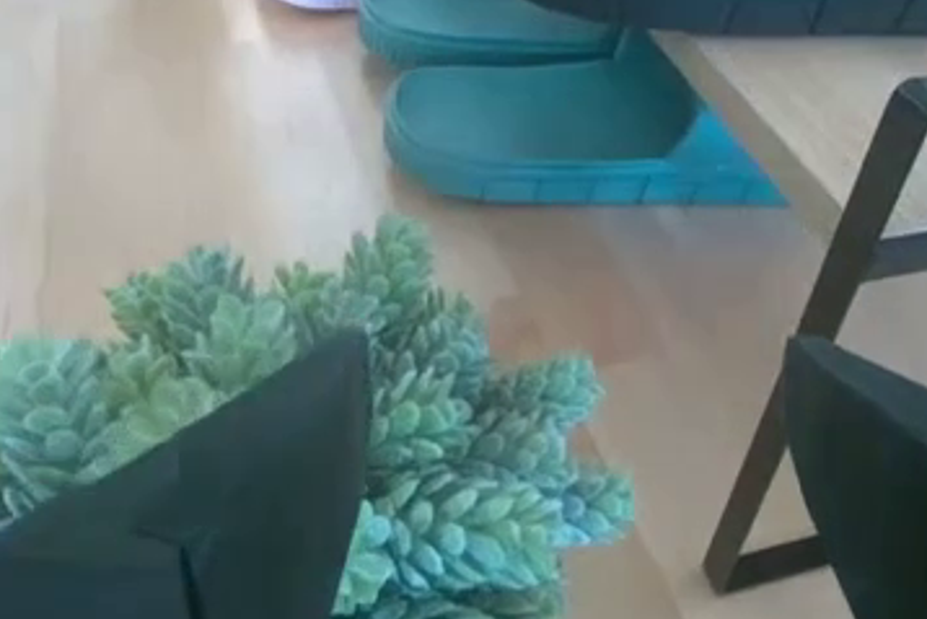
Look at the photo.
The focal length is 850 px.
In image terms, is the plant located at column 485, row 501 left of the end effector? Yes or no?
Yes
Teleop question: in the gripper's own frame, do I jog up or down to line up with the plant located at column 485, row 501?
Move down.
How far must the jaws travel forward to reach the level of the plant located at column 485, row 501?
About 2.5 centimeters along the axis.
